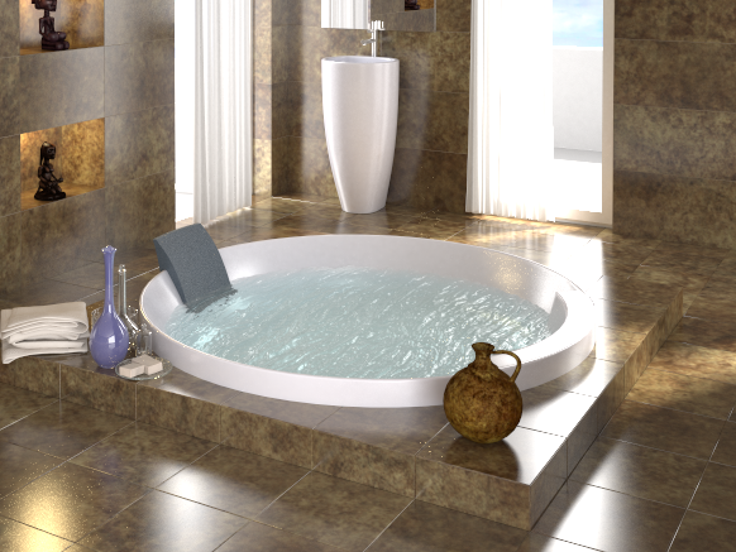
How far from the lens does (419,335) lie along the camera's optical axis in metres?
4.41

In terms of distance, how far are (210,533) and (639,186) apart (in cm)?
367

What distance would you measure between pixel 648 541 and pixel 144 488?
1.39m

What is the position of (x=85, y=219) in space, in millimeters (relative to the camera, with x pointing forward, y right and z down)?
(5409, -1385, -264)

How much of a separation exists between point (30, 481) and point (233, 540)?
683mm

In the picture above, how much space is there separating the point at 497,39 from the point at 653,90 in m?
0.89

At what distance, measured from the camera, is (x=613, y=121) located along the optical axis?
607 centimetres

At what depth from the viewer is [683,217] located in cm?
605

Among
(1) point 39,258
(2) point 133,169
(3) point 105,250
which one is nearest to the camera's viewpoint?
(3) point 105,250

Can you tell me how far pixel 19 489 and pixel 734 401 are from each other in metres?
2.39

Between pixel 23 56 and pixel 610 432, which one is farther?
pixel 23 56

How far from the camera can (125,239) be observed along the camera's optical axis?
572cm

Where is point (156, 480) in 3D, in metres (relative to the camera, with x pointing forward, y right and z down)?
(3.43, -0.62, 0.58)

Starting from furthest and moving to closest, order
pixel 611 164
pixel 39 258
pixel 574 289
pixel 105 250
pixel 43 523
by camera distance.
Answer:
pixel 611 164 → pixel 39 258 → pixel 574 289 → pixel 105 250 → pixel 43 523

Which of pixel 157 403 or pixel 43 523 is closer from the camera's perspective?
pixel 43 523

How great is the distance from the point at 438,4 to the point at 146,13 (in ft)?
5.86

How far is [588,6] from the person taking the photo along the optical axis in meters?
20.6

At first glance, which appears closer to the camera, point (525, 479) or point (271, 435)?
point (525, 479)

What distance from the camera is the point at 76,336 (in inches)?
158

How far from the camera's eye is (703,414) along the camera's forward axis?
13.1ft

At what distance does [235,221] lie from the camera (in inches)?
250

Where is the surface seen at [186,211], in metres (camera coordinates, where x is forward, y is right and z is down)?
(6.67, -1.09, -0.37)

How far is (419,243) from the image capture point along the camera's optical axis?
5.25 m
